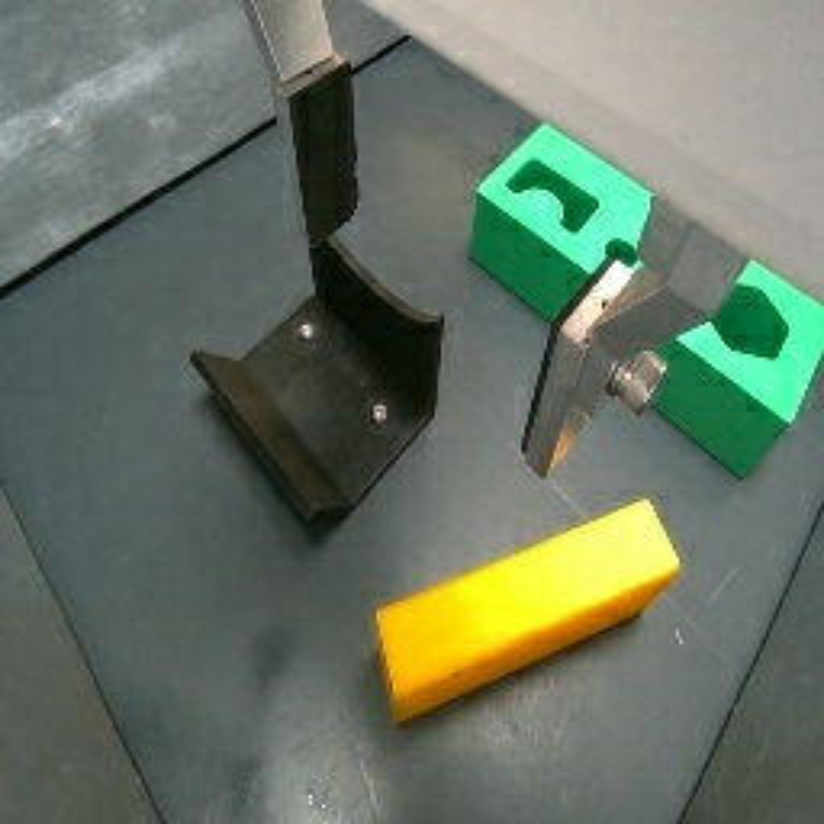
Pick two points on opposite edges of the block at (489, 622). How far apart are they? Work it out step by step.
Actual span ≈ 15.1 cm
Opposite edges: (384, 668), (671, 545)
Span in the image = √((671 − 384)² + (668 − 545)²) = 312 px
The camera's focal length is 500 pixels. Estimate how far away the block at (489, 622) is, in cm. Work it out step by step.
Distance from the camera = focal length × actual span / span in the image = 500 × 15.1 / 312 = 24.2 cm
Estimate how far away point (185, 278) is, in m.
0.40
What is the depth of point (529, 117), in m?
0.50
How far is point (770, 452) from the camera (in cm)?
33.5
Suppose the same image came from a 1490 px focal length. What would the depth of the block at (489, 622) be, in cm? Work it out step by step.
Distance from the camera = focal length × actual span / span in the image = 1490 × 15.1 / 312 = 72.1 cm
